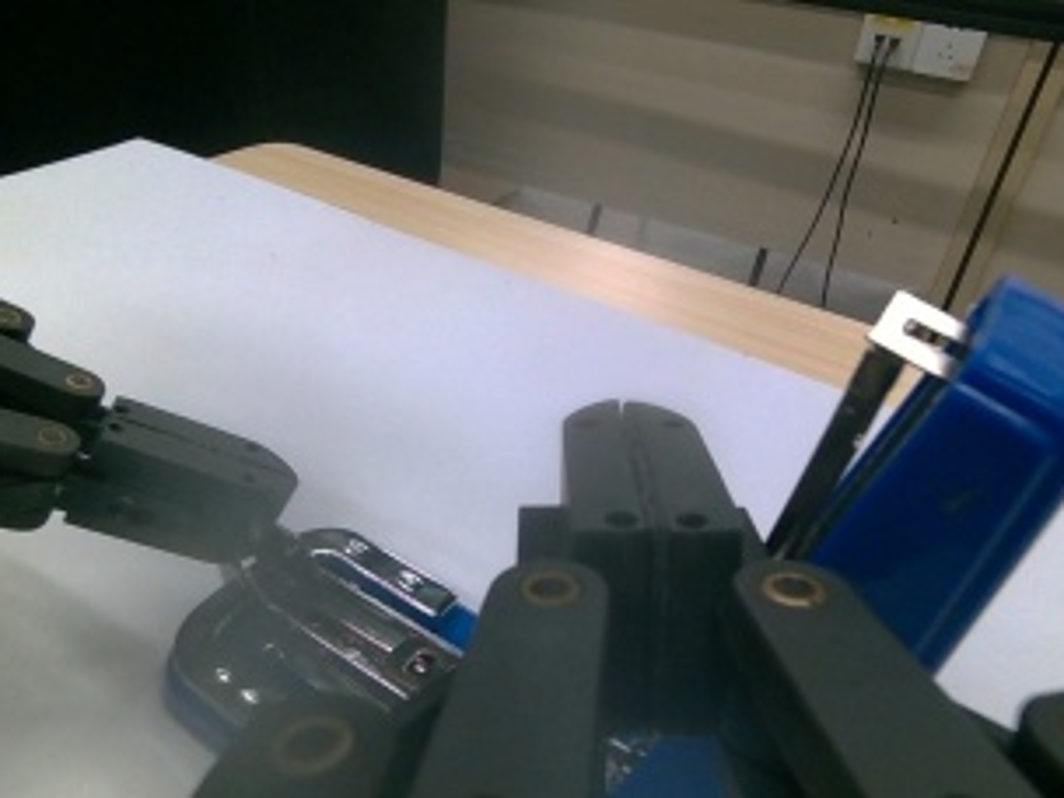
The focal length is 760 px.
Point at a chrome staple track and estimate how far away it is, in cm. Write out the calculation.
Location: (348, 586)
Edges: (280, 657), (428, 577)
Size in the image = sqrt((428 - 280)^2 + (657 - 577)^2) = 168 px
Physical size: about 3.7 cm
Distance = focal length * physical size / size in the image = 760 * 3.7 / 168 = 16.7 cm
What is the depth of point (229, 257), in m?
0.347
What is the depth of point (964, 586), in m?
0.073
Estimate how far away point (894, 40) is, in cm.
112.0
